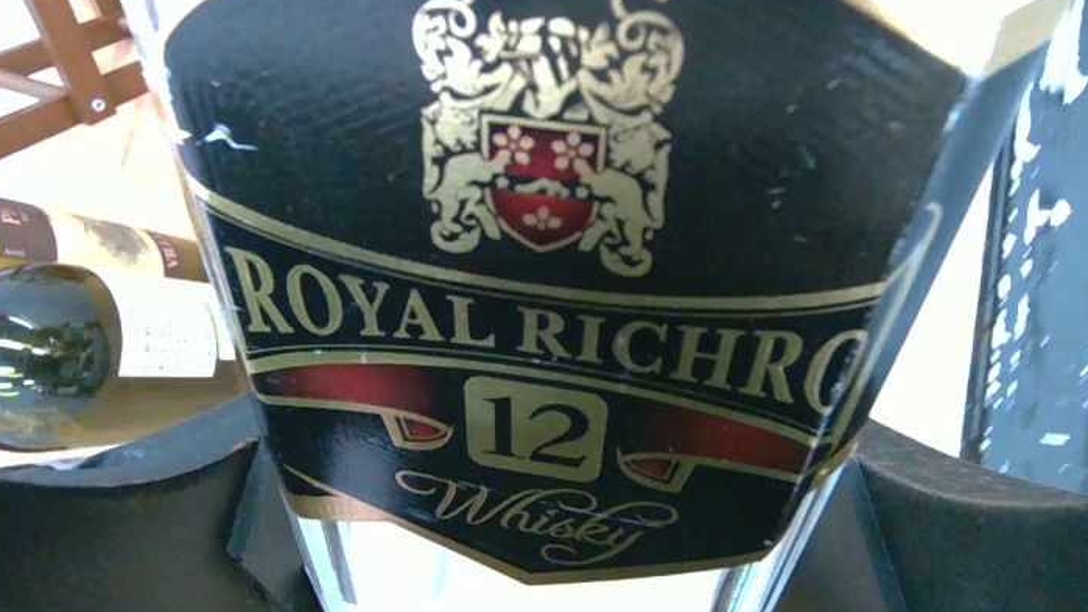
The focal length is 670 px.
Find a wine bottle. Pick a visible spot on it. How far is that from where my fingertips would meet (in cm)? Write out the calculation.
Where the fingertips would meet: pixel (553, 343), depth ≈ 14.9 cm
Wine bottle: pixel (66, 357), depth ≈ 24.5 cm
Forward = object depth − fingertip depth = 24.5 − 14.9 = 9.6 cm
Right of the fingertips ≈ -18.0 cm
Down from the fingertips ≈ 1.8 cm
Total distance = √(forward² + right² + down²) = √(9.6² + (-18.0)² + 1.8²) = 20.5 cm
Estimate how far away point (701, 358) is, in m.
0.06
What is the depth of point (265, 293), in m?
0.06
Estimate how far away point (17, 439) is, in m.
0.25
